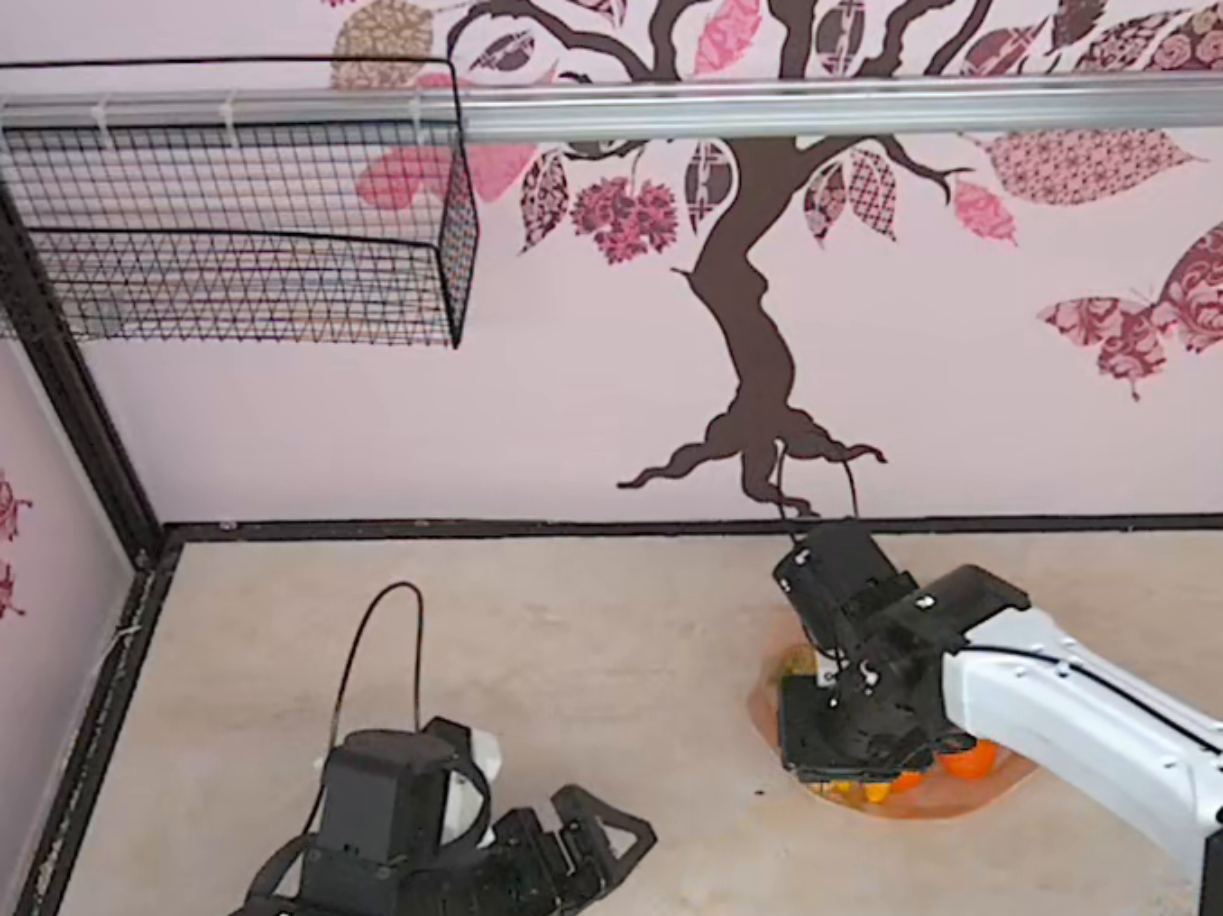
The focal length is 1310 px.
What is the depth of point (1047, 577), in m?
1.19
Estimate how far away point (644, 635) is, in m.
1.16
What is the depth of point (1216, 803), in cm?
56.2
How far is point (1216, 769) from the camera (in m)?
0.58
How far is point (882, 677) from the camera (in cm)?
71.0
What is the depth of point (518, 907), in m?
0.74
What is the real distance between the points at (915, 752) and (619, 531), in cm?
50.7
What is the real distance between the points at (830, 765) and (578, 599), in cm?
40.6
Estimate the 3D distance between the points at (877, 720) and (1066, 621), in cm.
44.1
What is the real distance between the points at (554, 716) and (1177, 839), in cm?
61.9
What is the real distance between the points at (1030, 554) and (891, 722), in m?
0.49
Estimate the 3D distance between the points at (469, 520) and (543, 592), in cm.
13.3
